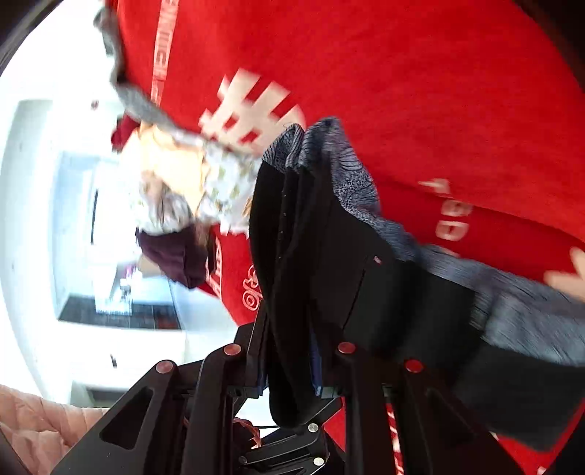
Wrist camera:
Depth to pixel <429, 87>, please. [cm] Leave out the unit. 13.8
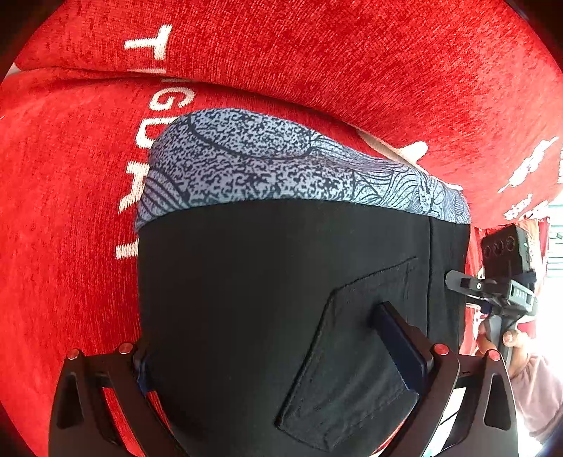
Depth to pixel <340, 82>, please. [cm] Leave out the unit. 12.0
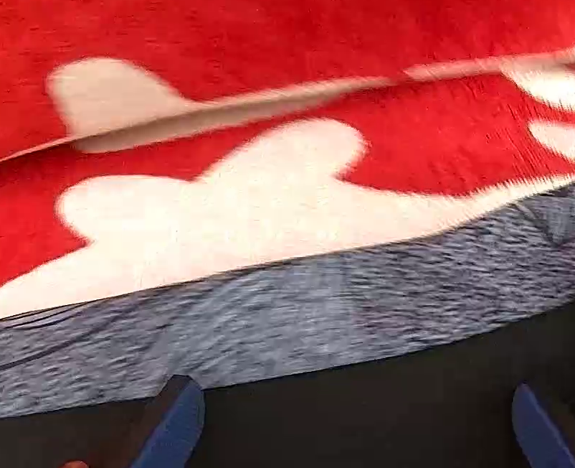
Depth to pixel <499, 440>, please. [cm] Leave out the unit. 11.6
